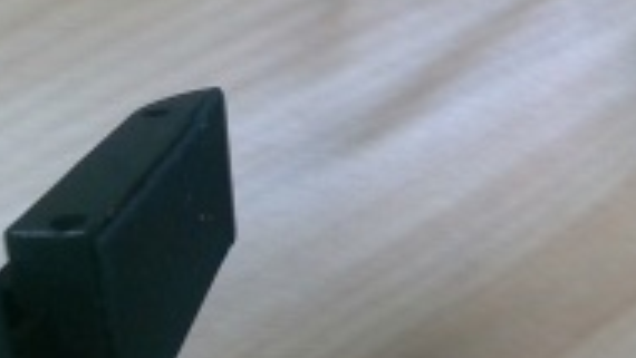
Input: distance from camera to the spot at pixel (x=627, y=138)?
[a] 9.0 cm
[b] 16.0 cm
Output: b
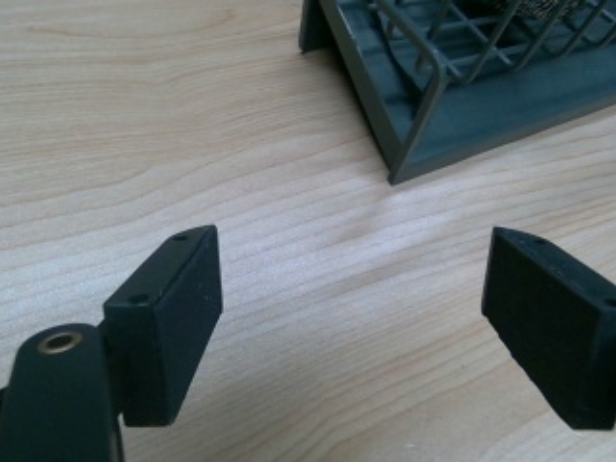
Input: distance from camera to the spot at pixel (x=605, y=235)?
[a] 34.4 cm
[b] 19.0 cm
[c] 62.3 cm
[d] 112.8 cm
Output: b
